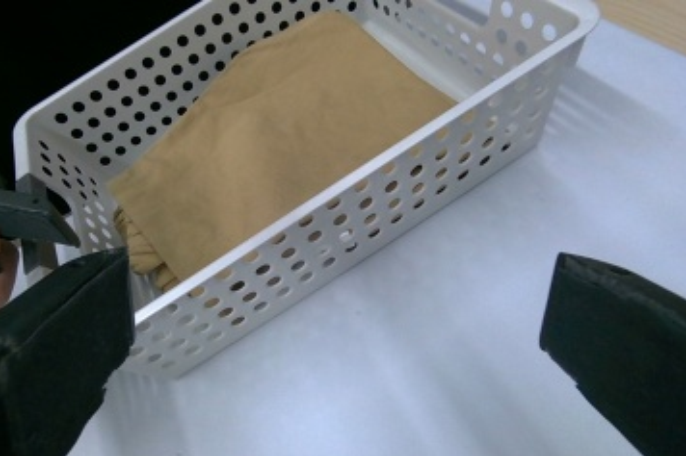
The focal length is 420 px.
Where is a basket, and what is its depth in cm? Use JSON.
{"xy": [494, 54], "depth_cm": 25.4}
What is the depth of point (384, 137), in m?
0.272
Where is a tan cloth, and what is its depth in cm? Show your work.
Position in the image: (316, 101)
Endpoints: (127, 221), (387, 53)
Apparent span = sqrt((387 - 127)^2 + (221 - 53)^2) = 310 px
True span ≈ 21.4 cm
Distance from the camera = focal length * true span / apparent span = 420 * 21.4 / 310 = 29.0 cm
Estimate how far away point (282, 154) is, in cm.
27.7
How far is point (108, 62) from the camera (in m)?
0.297
